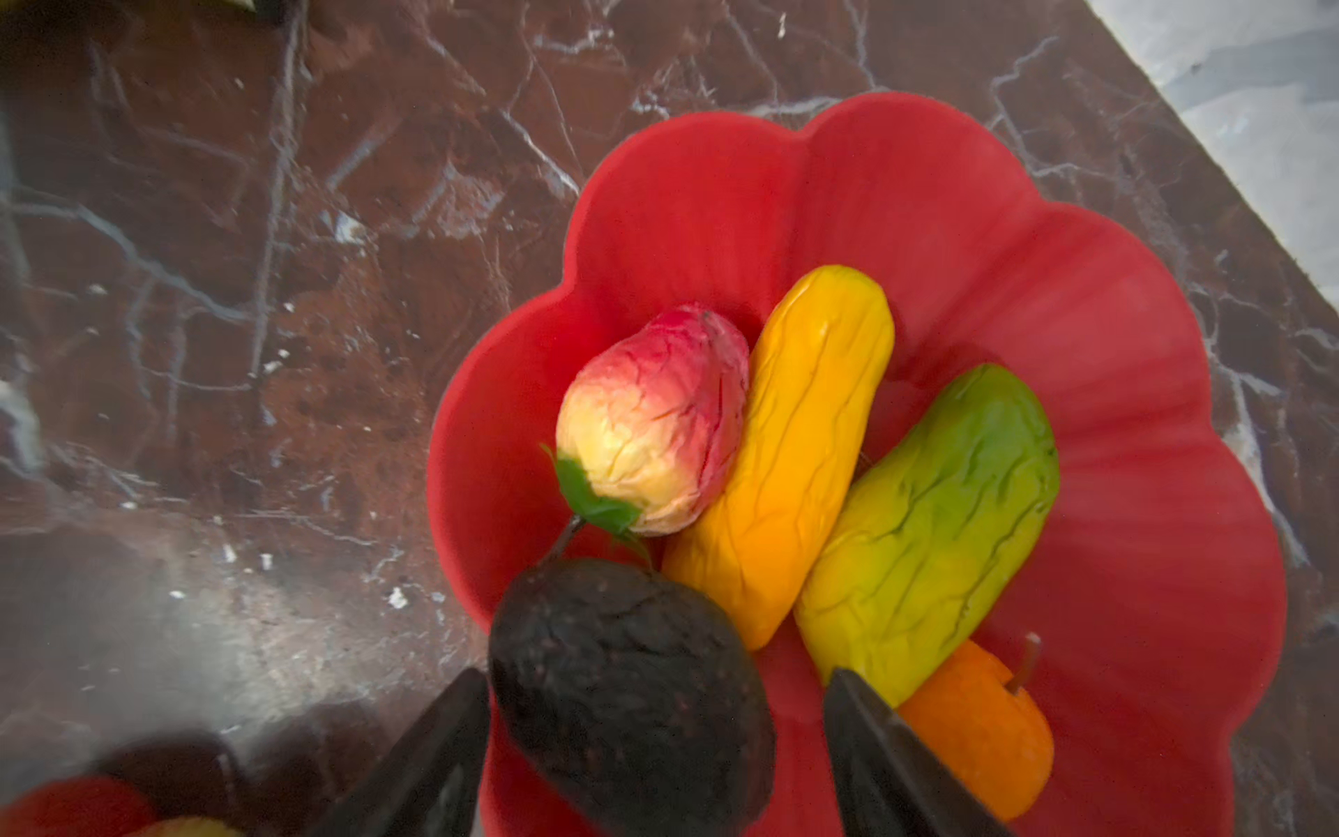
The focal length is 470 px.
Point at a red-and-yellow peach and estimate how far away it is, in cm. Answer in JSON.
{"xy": [655, 420], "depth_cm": 11.9}
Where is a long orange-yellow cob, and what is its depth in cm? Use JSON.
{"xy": [789, 450], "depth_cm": 14.1}
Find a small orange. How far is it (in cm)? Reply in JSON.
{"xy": [979, 717], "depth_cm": 13.5}
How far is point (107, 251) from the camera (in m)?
0.159
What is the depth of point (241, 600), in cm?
15.0
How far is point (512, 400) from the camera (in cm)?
13.0
